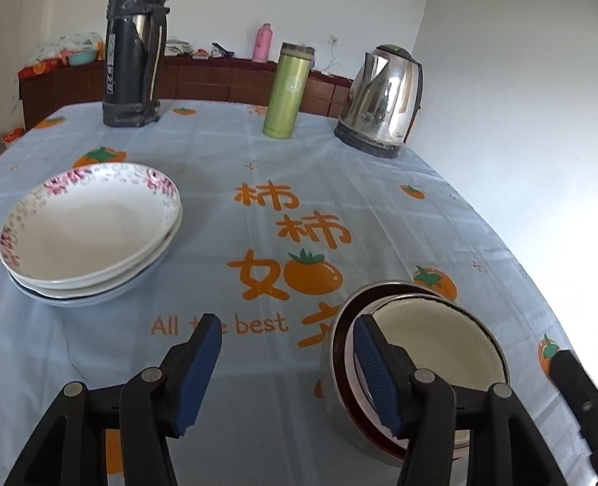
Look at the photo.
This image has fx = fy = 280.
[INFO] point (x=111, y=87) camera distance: 37.9 centimeters
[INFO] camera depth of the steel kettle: 52.4 centimeters
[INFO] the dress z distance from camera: Not in view
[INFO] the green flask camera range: 45.8 centimeters
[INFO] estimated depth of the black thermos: 34.3 centimeters
